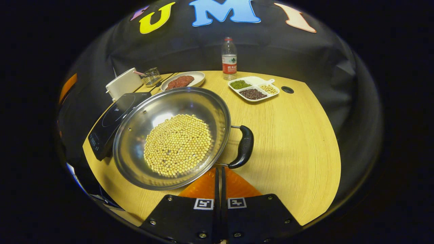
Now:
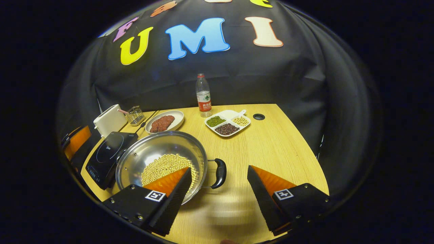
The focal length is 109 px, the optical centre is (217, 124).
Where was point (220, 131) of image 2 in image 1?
[245, 94]
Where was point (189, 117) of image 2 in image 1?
[210, 79]
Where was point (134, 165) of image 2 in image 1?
[140, 125]
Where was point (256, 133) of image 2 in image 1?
[284, 105]
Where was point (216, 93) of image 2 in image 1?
[243, 60]
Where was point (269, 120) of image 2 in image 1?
[298, 96]
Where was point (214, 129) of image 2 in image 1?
[238, 92]
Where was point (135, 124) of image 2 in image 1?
[151, 85]
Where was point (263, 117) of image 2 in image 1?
[292, 91]
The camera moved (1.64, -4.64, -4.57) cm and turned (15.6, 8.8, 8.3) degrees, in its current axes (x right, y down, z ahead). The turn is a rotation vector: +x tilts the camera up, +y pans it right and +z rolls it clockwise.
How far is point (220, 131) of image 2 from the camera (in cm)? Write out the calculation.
In image 1: (245, 94)
Lens distortion: too large to triangulate
Depth: about 39.5 cm
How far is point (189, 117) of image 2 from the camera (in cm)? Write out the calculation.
In image 1: (210, 79)
Lens distortion: too large to triangulate
Depth: about 54.3 cm
